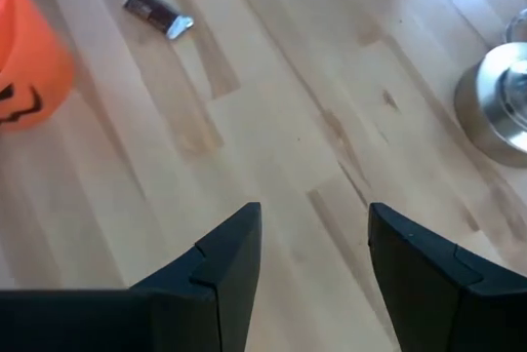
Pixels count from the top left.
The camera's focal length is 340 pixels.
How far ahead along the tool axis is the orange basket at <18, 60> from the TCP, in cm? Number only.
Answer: 16.5
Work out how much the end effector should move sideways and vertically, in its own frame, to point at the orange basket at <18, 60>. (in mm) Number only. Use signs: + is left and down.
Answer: (216, -43)
